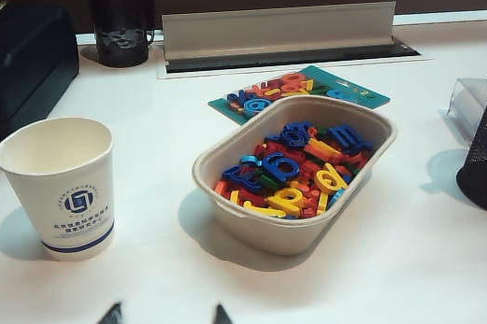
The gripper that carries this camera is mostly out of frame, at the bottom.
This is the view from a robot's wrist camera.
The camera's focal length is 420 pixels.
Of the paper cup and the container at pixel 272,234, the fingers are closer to the container.
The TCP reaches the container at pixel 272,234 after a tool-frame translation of 2.0 inches to the right, 4.2 inches down and 6.2 inches forward.
